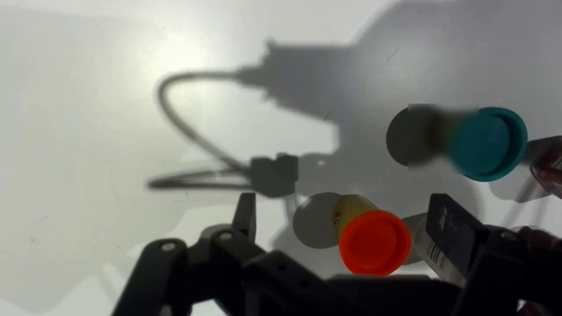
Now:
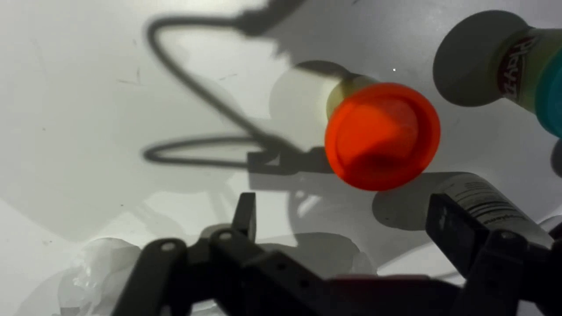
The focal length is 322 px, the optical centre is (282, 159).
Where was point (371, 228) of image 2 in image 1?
hidden
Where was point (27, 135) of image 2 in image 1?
[108, 254]
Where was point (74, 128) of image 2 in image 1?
[143, 241]
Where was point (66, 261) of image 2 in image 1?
out of view
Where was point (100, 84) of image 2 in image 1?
[161, 206]
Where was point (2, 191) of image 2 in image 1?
[88, 303]
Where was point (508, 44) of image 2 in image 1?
[431, 122]
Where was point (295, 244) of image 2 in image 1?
hidden
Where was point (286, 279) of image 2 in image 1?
on the gripper
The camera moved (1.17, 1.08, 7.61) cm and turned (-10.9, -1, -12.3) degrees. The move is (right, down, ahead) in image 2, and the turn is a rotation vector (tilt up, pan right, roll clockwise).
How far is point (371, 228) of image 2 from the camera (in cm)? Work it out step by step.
Match in image 1: hidden, so can't triangulate
Depth by eye ≈ 23.7 cm
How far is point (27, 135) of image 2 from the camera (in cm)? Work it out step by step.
Match in image 1: (108, 254)
Lens distortion: small
Without the rotation = (108, 254) rotated by (10.9, 1, 12.3) degrees = (110, 153)
Parallax in x = 110 - 27 = 83 px
Pixels from centre = 110 - 282 = -172 px
Depth = (focal length × move right - pixels from centre × move ahead) / parallax = (322 × 1.17 - (-172) × 7.61) / 83 = (376.74 - (-1308.92)) / 83 = 1685.66 / 83 = 20.3 cm
